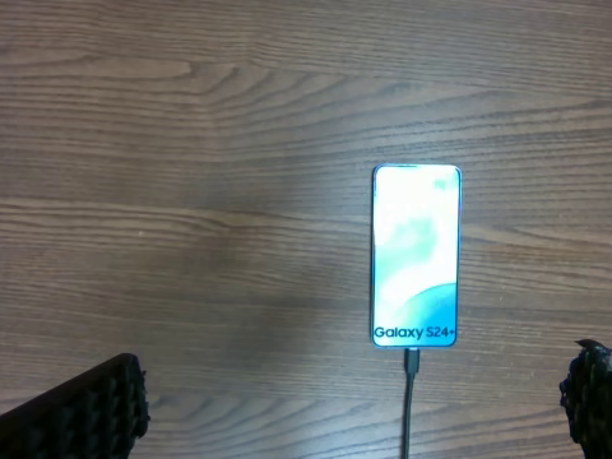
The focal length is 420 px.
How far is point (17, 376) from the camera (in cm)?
34.8
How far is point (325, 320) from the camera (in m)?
0.362
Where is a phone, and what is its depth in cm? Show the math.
Location: (417, 189)
Endpoints: (414, 347), (417, 165)
Apparent span = √((417 − 414)² + (347 − 165)²) = 182 px
Real span ≈ 15.7 cm
Depth = focal length × real span ÷ apparent span = 420 × 15.7 ÷ 182 = 36.2 cm
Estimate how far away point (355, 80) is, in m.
0.355
